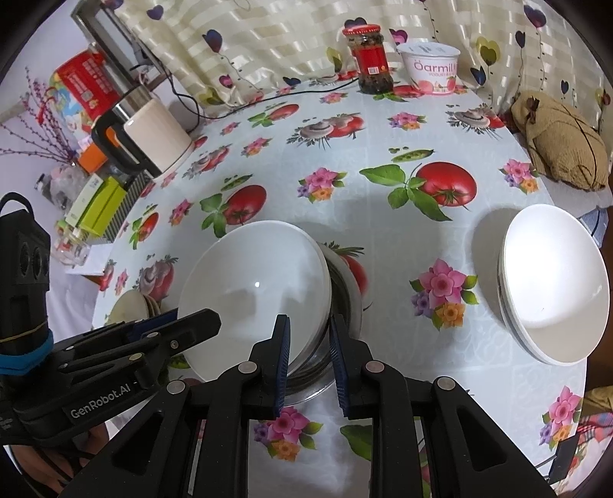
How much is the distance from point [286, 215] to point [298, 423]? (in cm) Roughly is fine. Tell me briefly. A straight line from point [286, 215] to point [298, 423] would be 20 cm long.
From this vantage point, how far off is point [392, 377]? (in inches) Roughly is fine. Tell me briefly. Along the camera's viewing axis, point [392, 377] is 3 in out.
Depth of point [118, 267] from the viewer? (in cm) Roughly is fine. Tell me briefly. The distance from the camera to point [118, 267] is 37 cm.
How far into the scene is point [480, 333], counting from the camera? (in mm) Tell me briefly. The range from the camera to point [480, 333] is 135 mm.
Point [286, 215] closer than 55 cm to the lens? yes
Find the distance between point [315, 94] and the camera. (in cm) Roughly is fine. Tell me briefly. The depth of point [315, 94] is 40 cm.
